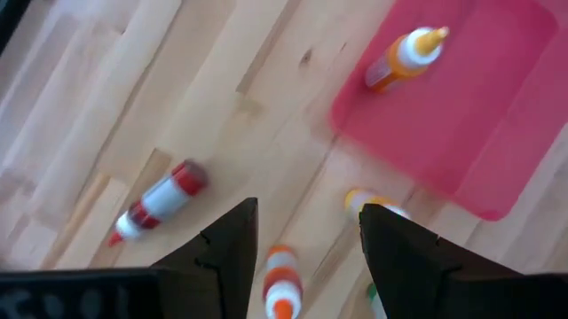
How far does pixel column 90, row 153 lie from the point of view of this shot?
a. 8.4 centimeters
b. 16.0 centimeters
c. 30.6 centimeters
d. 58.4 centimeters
c
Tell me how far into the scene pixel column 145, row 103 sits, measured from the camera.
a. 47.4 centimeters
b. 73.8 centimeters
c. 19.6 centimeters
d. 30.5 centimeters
d
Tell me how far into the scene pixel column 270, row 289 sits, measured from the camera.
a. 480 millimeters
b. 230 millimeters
b
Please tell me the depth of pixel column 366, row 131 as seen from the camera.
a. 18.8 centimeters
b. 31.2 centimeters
b
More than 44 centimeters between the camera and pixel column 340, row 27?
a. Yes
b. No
b
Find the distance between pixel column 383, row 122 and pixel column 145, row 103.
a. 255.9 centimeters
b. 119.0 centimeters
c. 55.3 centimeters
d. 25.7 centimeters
d
